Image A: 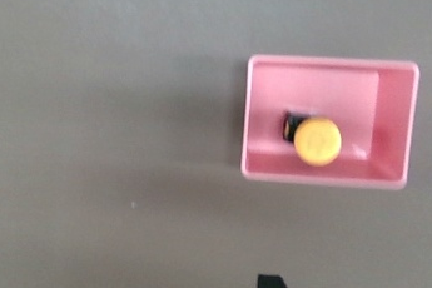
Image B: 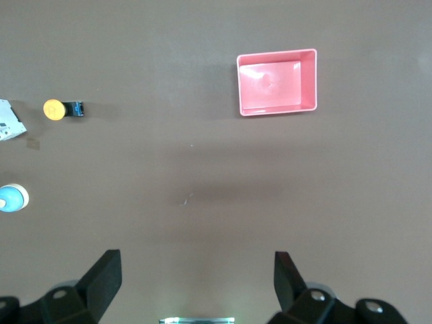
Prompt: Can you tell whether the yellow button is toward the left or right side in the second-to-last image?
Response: right

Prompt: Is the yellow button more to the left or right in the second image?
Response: left

